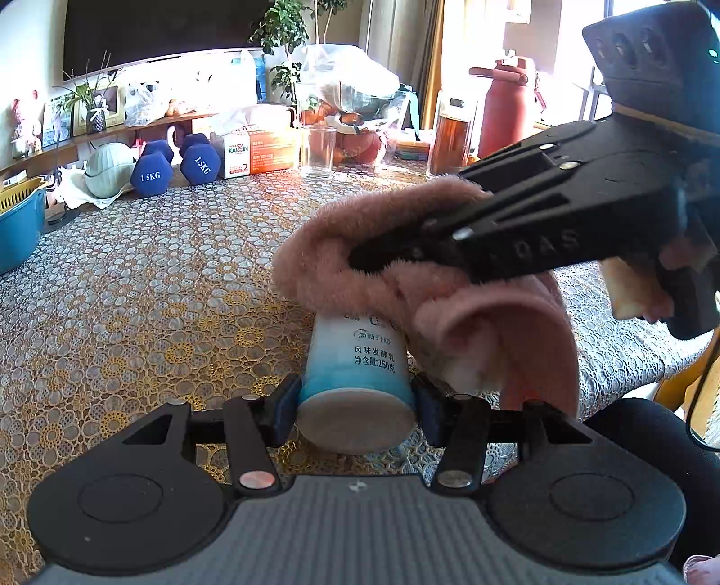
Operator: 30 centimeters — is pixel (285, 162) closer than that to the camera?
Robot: no
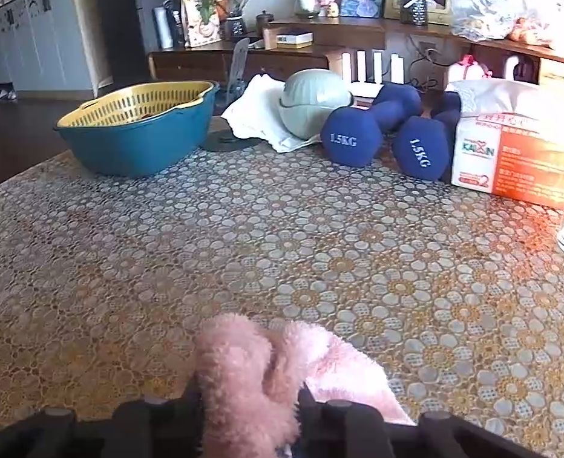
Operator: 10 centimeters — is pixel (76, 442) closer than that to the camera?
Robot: yes
